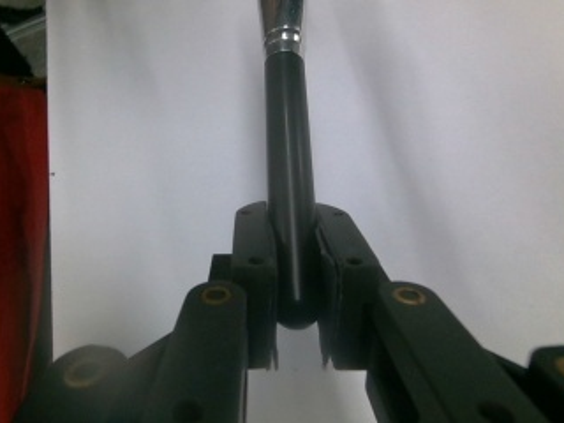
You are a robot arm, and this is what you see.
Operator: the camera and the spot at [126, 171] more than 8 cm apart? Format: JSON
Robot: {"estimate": true}
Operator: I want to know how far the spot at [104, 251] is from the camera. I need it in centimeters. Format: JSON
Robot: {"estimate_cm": 17.4}
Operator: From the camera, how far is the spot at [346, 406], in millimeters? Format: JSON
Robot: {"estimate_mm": 143}
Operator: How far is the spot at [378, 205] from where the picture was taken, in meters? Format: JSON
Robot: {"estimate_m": 0.165}
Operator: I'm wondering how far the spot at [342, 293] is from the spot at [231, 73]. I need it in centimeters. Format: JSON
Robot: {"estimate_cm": 15.8}
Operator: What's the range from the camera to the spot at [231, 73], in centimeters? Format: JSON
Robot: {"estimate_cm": 19.7}
